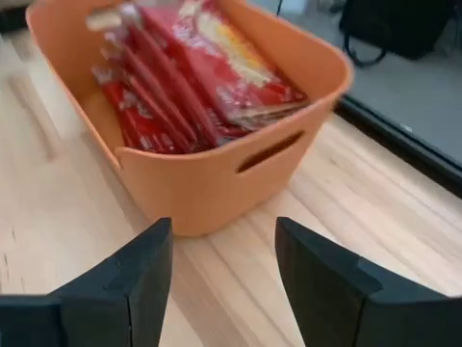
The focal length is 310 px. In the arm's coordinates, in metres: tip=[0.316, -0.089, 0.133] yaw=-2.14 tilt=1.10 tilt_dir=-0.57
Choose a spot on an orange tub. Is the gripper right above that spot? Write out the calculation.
Orange tub: pixel (198, 188)
Going straight down, the gripper lands at: (215, 343)
Offset right in the picture ~ -0.010 m
Offset up in the picture ~ 0.073 m
Picture right, in the arm's axes = (cos(yaw), sin(yaw)) = (cos(-2.14), sin(-2.14)) = (-0.539, -0.842)
Picture up, in the arm's axes = (-sin(yaw), cos(yaw)) = (0.842, -0.539)
Move = offset right * picture right + offset up * picture up = -0.010 * (-0.539, -0.842) + 0.073 * (0.842, -0.539) = (0.067, -0.031) m
Target = tip + move = (0.316, -0.089) + (0.067, -0.031) = (0.383, -0.120) m
Length of the move = sqrt(0.067**2 + (-0.031)**2) = 0.074 m
Lined up (within 0.02 m)? 0.074 >= 0.02, so no
